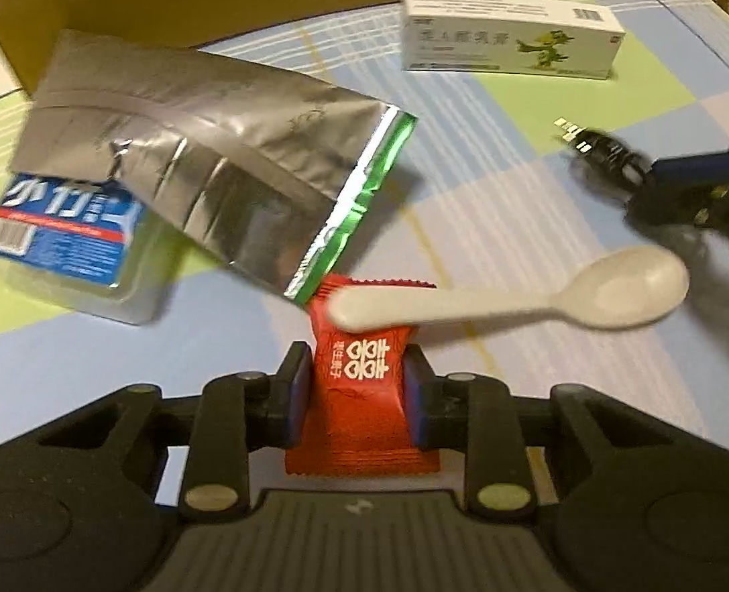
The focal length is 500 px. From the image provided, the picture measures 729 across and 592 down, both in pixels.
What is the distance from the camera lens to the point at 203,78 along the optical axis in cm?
17.0

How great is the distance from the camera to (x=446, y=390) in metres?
0.110

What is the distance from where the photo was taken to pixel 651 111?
0.814 ft

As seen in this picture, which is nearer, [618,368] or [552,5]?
[618,368]

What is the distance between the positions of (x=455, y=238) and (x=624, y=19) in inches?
9.70

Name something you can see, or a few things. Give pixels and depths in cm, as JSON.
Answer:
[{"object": "table", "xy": [571, 221], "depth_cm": 21.3}]

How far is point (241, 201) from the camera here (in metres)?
0.168

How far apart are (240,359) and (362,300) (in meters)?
0.062

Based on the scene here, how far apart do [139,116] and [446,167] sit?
13.6 centimetres

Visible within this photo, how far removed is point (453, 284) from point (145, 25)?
213mm

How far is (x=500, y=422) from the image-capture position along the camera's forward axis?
0.283ft

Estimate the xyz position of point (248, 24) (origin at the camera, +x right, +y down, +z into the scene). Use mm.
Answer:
(-68, -157, 254)

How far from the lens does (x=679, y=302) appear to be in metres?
0.186

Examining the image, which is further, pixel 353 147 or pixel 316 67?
pixel 316 67

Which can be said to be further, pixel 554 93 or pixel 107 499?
pixel 554 93

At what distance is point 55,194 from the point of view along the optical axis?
0.172 metres

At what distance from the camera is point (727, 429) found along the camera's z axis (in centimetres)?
17.2

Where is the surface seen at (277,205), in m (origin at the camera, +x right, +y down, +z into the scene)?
(-0.030, -0.031, 0.168)
